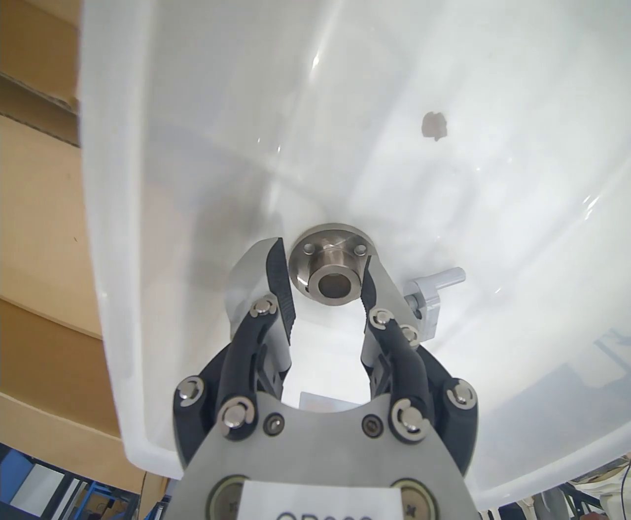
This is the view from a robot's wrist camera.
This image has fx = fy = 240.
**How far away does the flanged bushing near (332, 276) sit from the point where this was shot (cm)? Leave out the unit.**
12.9

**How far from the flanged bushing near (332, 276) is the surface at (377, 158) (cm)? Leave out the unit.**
6.4

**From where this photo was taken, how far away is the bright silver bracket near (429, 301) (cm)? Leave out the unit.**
13.6

